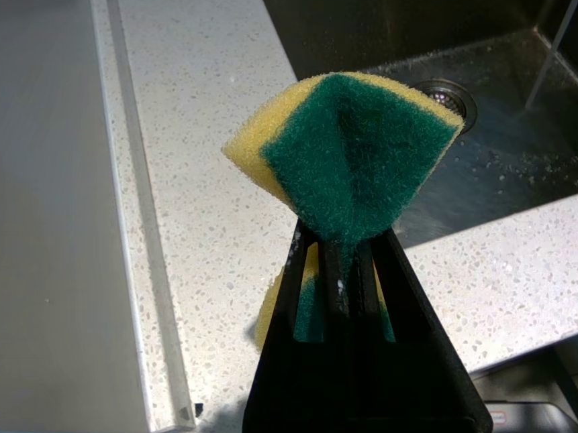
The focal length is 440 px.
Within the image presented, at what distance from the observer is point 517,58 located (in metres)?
0.71

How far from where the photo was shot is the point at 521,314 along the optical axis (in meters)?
0.30

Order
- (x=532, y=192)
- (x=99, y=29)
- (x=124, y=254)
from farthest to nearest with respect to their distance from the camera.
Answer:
(x=532, y=192) → (x=99, y=29) → (x=124, y=254)

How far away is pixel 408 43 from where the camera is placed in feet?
2.31

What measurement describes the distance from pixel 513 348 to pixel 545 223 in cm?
10.5

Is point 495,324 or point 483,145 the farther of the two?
point 483,145

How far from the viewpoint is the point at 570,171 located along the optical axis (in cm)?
60.0

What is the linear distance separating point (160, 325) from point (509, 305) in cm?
24.0

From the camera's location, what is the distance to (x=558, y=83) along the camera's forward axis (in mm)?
680

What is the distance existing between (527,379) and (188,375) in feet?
3.12

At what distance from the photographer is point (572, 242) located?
0.32m

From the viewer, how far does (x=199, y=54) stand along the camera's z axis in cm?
45.1

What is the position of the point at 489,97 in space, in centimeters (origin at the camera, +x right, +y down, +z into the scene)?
(31.6, -18.7, 67.6)

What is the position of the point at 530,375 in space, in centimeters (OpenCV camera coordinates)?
(55.8, 36.9, 97.4)

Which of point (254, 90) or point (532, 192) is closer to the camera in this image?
point (254, 90)

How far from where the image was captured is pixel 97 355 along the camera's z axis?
0.689ft

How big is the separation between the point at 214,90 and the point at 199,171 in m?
0.10

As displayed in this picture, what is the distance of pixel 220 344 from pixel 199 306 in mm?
33

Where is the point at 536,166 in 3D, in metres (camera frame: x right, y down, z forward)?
(0.353, -0.071, 0.607)

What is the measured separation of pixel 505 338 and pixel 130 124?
1.099ft

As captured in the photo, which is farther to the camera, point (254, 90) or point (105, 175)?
point (254, 90)

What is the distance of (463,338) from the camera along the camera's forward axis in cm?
29.1

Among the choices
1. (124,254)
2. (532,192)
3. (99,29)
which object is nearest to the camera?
(124,254)
